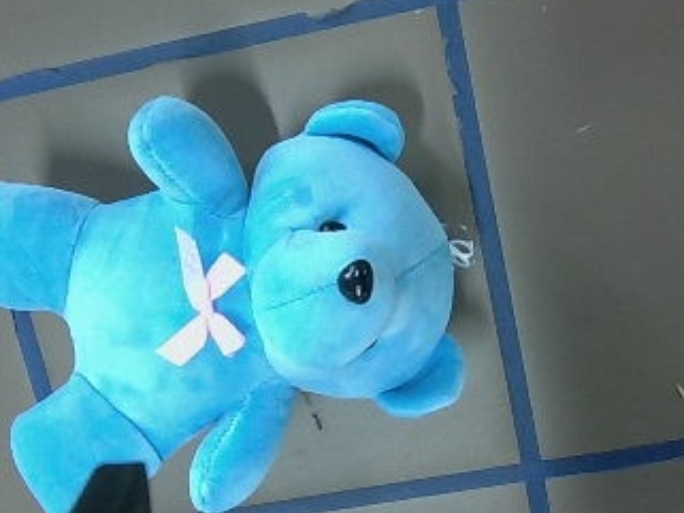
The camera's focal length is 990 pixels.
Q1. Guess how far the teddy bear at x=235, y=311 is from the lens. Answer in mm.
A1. 420

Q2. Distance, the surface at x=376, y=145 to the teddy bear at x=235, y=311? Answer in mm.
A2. 95

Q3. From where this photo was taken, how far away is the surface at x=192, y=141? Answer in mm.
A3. 411

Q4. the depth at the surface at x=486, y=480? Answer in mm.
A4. 478

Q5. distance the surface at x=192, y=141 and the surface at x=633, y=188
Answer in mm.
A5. 199

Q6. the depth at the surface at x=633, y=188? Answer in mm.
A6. 446

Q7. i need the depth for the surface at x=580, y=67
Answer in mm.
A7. 440

